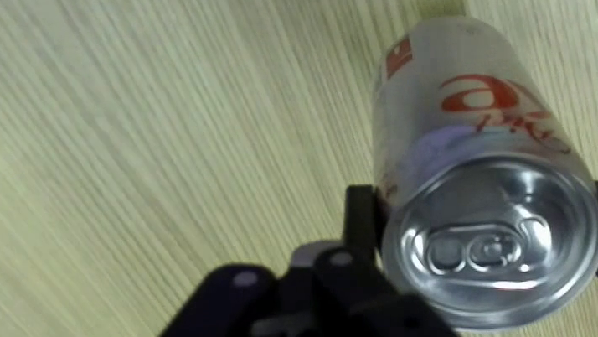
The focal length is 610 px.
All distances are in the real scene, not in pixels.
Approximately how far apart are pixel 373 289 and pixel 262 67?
0.18 m

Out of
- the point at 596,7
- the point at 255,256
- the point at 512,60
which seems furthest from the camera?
the point at 255,256

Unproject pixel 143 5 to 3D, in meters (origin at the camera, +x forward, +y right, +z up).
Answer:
(0.266, -0.065, 0.069)

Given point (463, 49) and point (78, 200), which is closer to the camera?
point (463, 49)

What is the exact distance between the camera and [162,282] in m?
0.35

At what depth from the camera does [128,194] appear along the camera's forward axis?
0.32 metres

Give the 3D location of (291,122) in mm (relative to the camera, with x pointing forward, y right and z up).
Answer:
(290, -3, 22)

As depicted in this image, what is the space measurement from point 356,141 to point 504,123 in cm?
14.8

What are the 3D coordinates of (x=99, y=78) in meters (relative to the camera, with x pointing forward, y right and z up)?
(0.287, -0.089, 0.041)

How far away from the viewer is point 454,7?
0.25 m

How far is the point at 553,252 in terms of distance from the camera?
0.14 m

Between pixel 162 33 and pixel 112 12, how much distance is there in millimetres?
22

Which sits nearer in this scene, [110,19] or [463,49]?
[463,49]

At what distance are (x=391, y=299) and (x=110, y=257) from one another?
276 millimetres

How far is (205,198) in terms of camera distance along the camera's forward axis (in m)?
0.32

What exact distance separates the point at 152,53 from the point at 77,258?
0.13m

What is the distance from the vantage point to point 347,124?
0.943ft

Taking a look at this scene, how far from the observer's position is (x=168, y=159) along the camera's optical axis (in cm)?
30.8

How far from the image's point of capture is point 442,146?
0.15 metres

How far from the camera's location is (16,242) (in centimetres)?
34.6

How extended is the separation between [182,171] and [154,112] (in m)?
0.03

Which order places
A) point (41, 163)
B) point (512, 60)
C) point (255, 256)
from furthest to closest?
point (255, 256) > point (41, 163) > point (512, 60)

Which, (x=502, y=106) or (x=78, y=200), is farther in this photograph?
(x=78, y=200)
